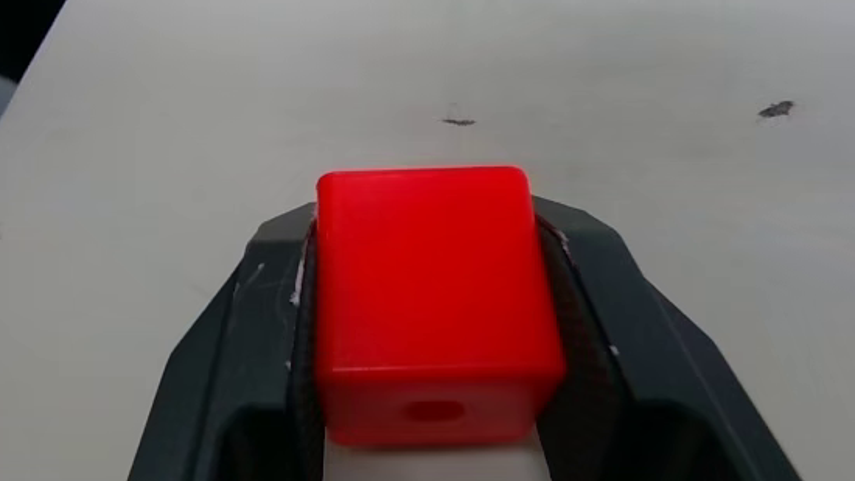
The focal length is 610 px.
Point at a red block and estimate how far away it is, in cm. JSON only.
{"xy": [439, 347], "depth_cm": 7.0}
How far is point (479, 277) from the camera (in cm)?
7.5
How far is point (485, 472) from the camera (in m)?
0.083
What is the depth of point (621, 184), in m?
0.107
